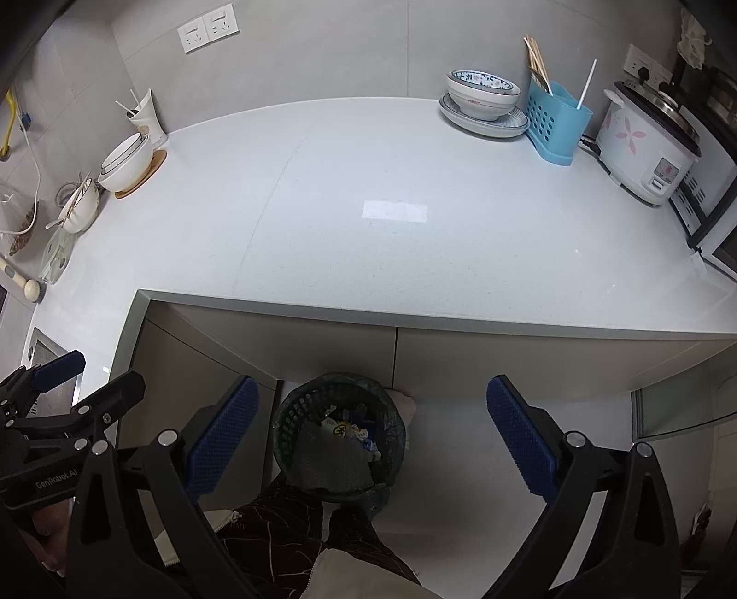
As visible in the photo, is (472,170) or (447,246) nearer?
(447,246)

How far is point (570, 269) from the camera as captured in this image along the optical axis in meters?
0.31

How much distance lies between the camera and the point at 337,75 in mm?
492

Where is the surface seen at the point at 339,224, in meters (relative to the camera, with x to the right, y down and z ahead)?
(-0.045, -0.098, 0.354)

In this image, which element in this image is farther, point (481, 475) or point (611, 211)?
point (481, 475)

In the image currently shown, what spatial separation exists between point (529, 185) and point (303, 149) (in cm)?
39.1

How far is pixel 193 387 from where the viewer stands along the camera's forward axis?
513mm

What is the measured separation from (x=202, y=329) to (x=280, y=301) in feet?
1.15

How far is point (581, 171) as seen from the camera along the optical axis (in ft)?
1.35

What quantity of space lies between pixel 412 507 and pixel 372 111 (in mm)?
1212

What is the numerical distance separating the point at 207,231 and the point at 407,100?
0.51 m

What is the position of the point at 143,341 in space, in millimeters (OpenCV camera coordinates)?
(-400, 71, 366)

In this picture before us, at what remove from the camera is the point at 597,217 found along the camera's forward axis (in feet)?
1.16

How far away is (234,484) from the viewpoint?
2.130ft

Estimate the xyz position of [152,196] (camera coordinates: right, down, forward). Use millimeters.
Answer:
(-479, -223, 441)

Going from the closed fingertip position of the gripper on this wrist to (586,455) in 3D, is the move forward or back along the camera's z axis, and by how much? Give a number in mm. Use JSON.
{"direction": "back", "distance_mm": 77}

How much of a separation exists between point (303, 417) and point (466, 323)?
1.597 ft

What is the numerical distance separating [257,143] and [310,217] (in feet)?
0.90

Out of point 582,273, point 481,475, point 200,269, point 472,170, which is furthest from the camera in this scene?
point 481,475

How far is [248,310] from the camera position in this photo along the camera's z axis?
33.7 cm

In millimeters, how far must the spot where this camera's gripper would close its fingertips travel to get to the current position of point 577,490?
99

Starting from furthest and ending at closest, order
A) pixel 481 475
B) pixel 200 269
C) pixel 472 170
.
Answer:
pixel 481 475 > pixel 472 170 > pixel 200 269

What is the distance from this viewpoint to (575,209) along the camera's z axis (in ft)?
1.18

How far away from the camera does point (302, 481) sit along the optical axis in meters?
0.48

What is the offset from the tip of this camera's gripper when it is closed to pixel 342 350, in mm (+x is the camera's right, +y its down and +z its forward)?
(-60, 55, 376)

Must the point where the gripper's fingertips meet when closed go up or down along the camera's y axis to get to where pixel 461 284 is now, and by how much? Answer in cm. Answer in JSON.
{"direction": "up", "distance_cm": 5.4}
